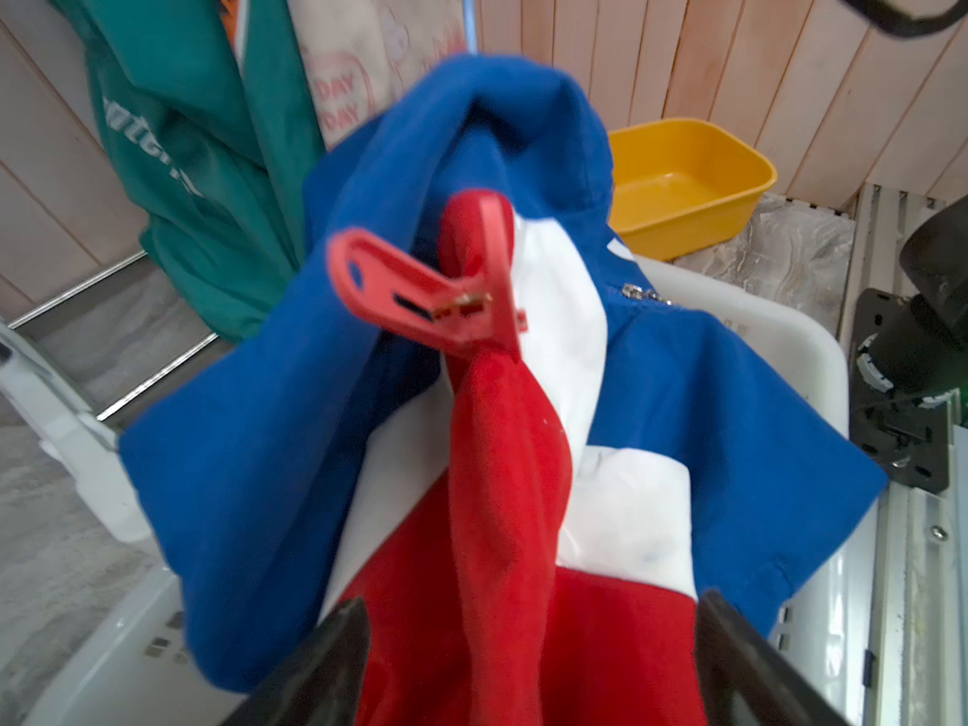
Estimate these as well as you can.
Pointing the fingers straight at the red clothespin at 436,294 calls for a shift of 1.9 centimeters left and 6.4 centimeters up.
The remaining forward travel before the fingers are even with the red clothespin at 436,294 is 2.0 centimeters.
